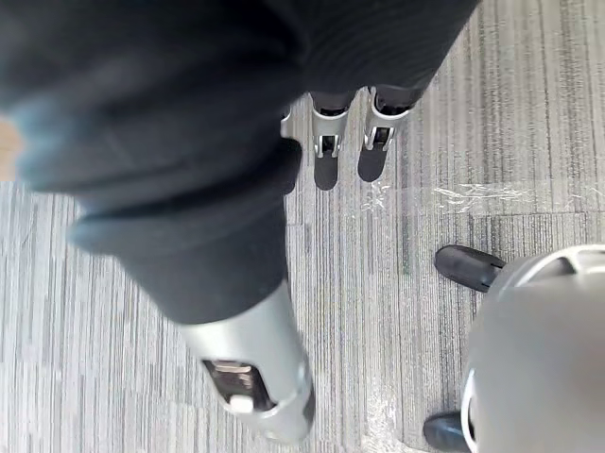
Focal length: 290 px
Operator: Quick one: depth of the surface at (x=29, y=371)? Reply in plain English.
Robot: In camera coordinates, the surface at (x=29, y=371) has a depth of 121.4 cm.
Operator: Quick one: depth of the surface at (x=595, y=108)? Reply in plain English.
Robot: In camera coordinates, the surface at (x=595, y=108) has a depth of 46.9 cm.
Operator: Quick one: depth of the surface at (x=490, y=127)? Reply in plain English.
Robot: In camera coordinates, the surface at (x=490, y=127) has a depth of 52.9 cm.
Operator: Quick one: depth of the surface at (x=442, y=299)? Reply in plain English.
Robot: In camera coordinates, the surface at (x=442, y=299) has a depth of 54.6 cm.
